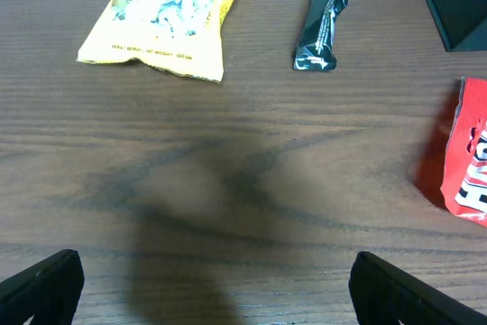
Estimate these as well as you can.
Along where the gripper points, the separation between its tips and the red packet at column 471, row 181 is 91 mm.
To be in line with the red packet, the fingertips should slide 165 mm right.
